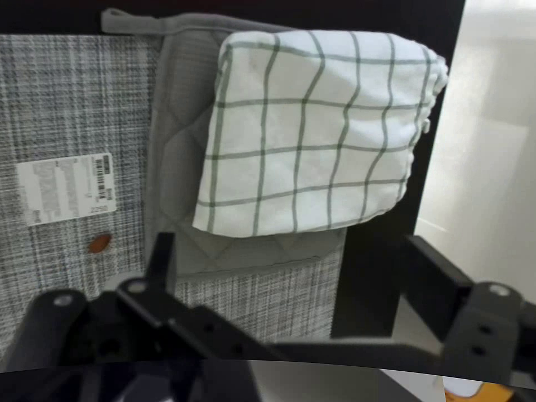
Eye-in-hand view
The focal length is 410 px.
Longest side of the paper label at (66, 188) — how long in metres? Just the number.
0.060

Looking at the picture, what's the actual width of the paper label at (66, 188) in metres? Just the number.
0.043

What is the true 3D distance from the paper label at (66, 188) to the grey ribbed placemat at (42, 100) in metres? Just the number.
0.059

